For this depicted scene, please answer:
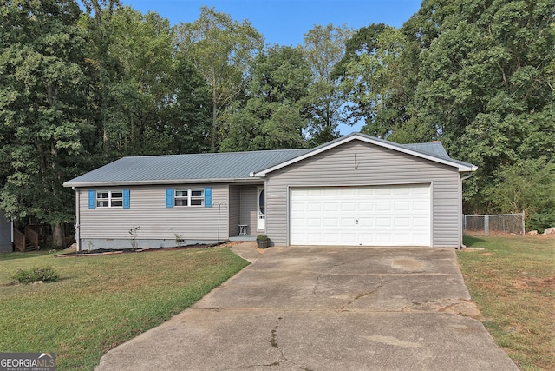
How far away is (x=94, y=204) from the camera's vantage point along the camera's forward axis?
55.7 feet

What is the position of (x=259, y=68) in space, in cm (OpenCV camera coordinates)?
(-150, -988, 3114)

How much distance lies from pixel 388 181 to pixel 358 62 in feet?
79.2

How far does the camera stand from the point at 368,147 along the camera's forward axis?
12500 millimetres

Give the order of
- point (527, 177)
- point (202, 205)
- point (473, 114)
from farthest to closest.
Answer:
point (473, 114) → point (527, 177) → point (202, 205)

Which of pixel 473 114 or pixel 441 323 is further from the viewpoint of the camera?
pixel 473 114

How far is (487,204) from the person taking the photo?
22.2 m

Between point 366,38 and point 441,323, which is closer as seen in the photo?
point 441,323

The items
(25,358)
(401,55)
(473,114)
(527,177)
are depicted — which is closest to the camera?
(25,358)

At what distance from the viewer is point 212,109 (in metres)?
34.6

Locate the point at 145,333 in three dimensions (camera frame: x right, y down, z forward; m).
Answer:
(-1.93, 2.15, 5.39)

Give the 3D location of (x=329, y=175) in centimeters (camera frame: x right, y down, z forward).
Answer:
(180, -33, 1285)

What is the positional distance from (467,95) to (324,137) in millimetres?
13196

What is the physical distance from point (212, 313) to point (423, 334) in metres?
3.34

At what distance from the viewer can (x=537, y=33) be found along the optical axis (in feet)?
69.3

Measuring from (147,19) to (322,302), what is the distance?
34.4 m

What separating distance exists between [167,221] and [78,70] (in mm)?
11514

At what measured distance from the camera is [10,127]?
20250mm

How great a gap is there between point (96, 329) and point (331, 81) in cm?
3430

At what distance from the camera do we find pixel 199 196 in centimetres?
1584

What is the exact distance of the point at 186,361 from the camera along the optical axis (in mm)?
4422

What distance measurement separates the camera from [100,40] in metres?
26.1

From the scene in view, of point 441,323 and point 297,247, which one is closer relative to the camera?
point 441,323
